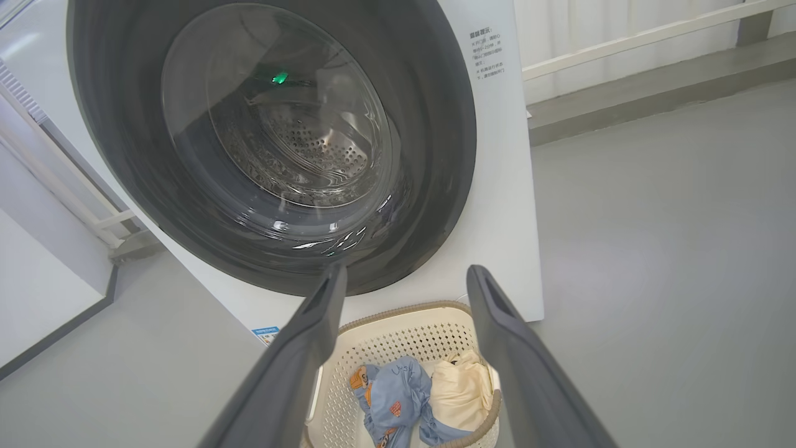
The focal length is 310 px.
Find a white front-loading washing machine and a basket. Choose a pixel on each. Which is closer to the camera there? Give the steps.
White front-loading washing machine: pixel (300, 128), depth: about 42.0 cm
Basket: pixel (426, 331), depth: about 55.8 cm
Compare the depths: 42.0 < 55.8
Answer: white front-loading washing machine
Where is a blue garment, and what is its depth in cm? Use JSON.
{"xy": [393, 386], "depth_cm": 48.5}
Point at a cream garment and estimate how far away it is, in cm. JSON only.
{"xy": [460, 400], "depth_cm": 44.4}
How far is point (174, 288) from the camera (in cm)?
125.5
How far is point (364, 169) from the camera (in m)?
0.439
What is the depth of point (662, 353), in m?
0.468
